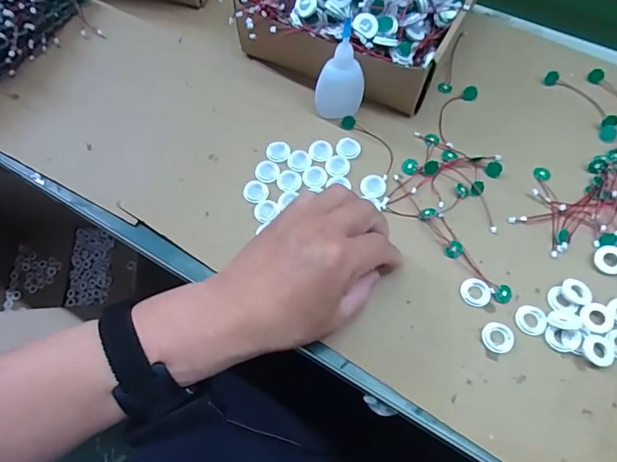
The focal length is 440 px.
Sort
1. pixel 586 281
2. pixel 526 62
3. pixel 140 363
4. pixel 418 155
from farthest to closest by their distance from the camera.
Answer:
pixel 526 62 → pixel 418 155 → pixel 586 281 → pixel 140 363

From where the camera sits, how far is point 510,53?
0.483 meters

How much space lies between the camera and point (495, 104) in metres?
0.460

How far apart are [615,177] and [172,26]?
1.593 feet

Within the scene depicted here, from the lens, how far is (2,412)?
23.9cm

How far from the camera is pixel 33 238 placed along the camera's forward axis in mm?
1133

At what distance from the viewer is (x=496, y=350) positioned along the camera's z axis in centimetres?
35.3

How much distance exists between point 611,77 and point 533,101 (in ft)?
0.271

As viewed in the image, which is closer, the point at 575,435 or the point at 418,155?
the point at 575,435

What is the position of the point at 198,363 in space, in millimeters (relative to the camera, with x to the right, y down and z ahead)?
(-70, 84, 276)

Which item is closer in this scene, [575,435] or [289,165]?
[575,435]

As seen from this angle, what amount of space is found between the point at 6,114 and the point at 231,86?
24.1cm

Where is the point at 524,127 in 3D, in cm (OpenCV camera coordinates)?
(21.1, -10.2, 44.8)

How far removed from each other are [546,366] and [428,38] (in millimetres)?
309

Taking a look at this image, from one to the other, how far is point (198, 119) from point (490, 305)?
0.319 metres

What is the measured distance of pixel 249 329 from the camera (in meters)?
0.286

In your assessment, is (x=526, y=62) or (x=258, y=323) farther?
(x=526, y=62)

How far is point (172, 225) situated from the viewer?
389mm

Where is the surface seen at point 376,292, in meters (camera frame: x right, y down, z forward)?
(0.056, 0.051, 0.369)

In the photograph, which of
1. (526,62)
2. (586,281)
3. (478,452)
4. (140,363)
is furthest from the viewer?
(526,62)

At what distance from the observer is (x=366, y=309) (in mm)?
363

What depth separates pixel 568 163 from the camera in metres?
0.428

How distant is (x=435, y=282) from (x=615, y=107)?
0.266 m
